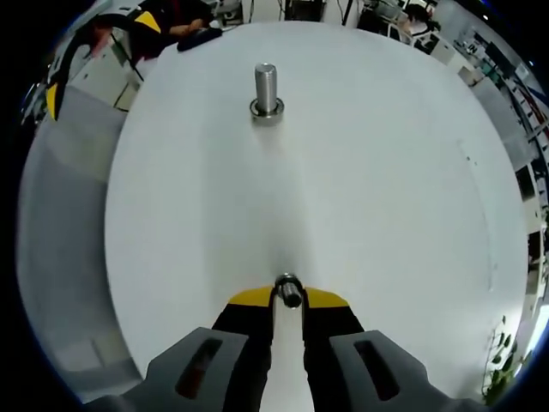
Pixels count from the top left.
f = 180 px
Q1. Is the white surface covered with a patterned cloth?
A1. No, it's bare.

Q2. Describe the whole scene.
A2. A wide, round-edged view looks down on a white work surface, with a gripper at the bottom holding a small metal piece between its yellow-tipped fingers. Farther up the surface, a metal cylinder stands upright with a ring around its base. Around the edges are a cluttered room, part of another black and yellow gripper, and some green leaves.

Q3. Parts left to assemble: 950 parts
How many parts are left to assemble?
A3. There are 950 parts left to assemble.

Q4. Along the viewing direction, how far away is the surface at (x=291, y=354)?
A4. 5.0 inches.

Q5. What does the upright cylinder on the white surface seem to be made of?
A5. It seems to be made of shiny, silvery metal.

